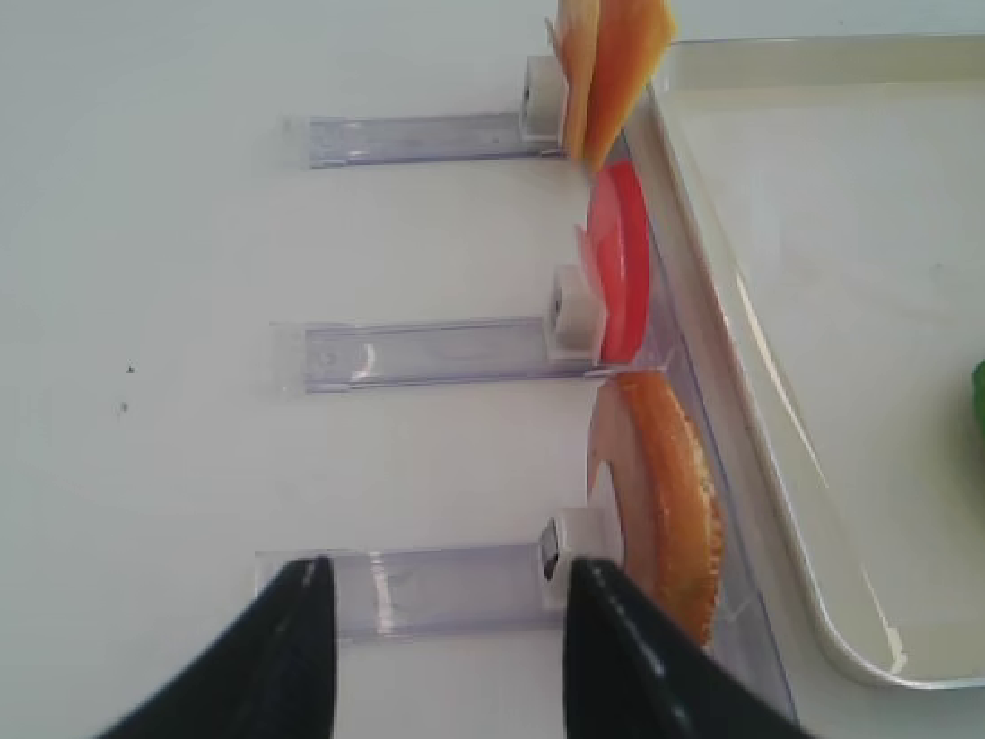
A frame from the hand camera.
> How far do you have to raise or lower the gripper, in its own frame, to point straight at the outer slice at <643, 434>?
Down by 37 millimetres
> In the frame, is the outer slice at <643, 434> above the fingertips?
Yes
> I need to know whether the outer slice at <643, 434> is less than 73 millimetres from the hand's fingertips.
No
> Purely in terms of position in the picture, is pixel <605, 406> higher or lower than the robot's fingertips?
Higher
